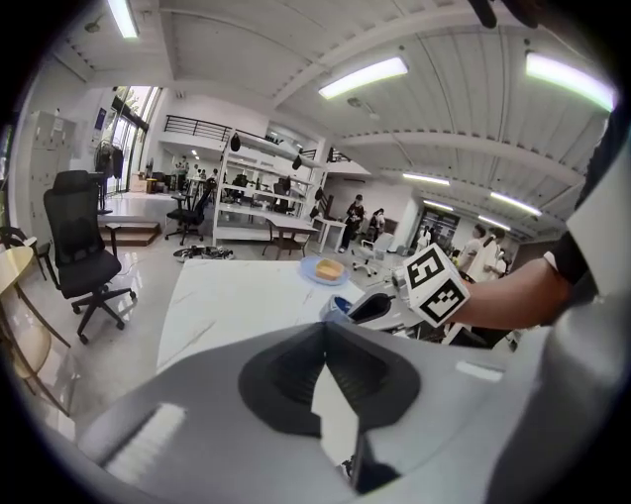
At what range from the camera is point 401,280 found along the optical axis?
206 mm

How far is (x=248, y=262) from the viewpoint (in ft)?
2.06

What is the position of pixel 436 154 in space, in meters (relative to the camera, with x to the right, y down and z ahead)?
(2.577, -2.086, 2.318)

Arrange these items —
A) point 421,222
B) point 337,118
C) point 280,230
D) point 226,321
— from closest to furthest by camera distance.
point 226,321
point 280,230
point 337,118
point 421,222

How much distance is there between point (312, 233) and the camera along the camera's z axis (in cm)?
213.9

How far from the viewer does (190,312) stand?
0.985ft

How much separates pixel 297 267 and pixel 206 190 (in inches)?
95.55

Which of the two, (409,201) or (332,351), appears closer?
(332,351)

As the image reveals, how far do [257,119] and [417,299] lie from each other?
370.58 inches

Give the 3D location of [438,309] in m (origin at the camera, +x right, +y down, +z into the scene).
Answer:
(0.150, 0.071, 0.146)

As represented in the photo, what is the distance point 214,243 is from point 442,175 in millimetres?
5521

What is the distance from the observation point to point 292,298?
49.3cm

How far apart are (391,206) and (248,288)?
18.649ft

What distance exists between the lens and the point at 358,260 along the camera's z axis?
358.0cm

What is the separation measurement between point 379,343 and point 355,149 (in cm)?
485.3

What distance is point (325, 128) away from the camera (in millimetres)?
2943

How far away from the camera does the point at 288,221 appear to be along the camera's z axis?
7.857 ft

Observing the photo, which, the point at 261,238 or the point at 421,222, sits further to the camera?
the point at 421,222

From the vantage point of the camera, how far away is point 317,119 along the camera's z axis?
2680 mm

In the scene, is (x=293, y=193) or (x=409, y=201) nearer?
(x=293, y=193)

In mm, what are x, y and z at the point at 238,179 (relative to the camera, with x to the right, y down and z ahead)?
(-2862, -2673, 4870)

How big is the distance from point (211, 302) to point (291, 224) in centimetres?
192.0

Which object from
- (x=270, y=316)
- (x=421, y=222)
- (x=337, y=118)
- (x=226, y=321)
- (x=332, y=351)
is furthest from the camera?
(x=421, y=222)
